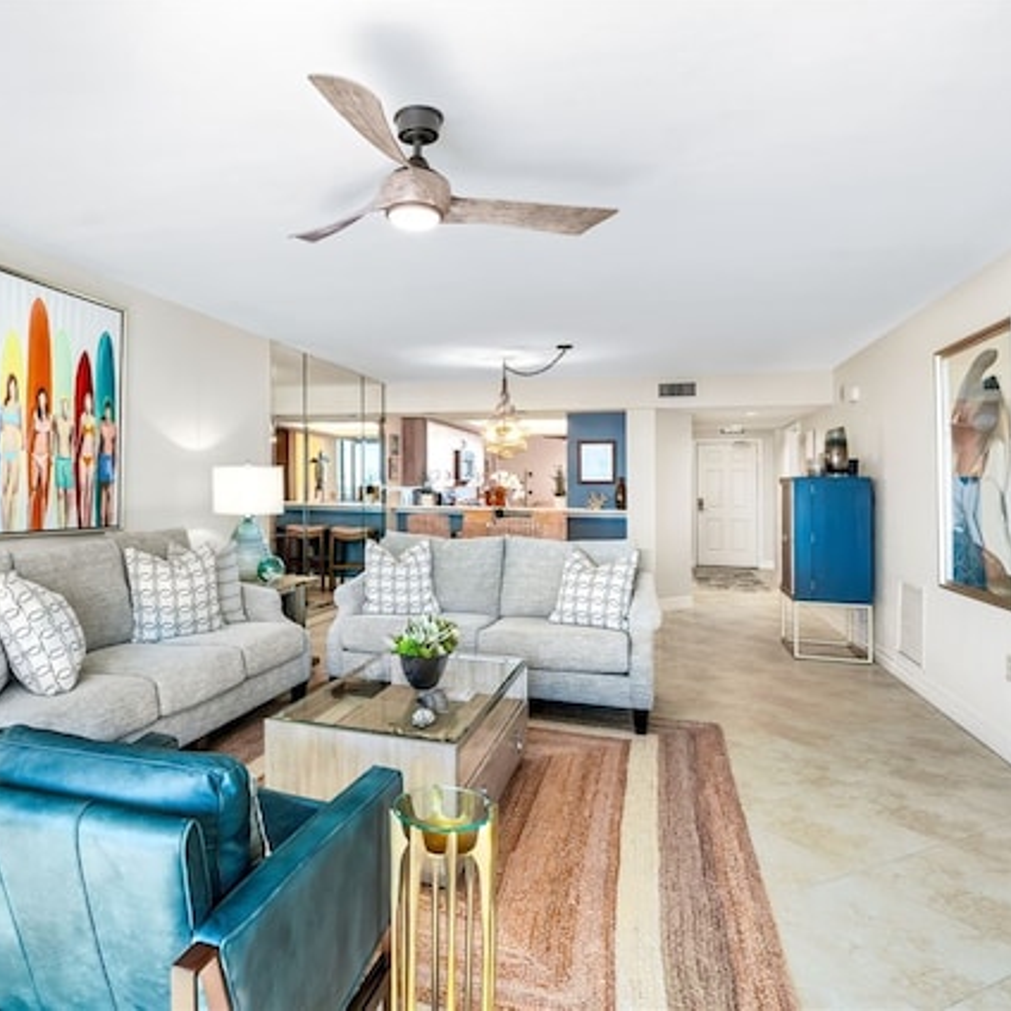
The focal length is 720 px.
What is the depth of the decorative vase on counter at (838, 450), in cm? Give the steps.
Edge pixels: (837, 426), (836, 474)
Actual size ~ 36.9 cm
Apparent size = sqrt((837 - 836)**2 + (474 - 426)**2) = 48 px
Depth = focal length * actual size / apparent size = 720 * 36.9 / 48 = 553.5 cm
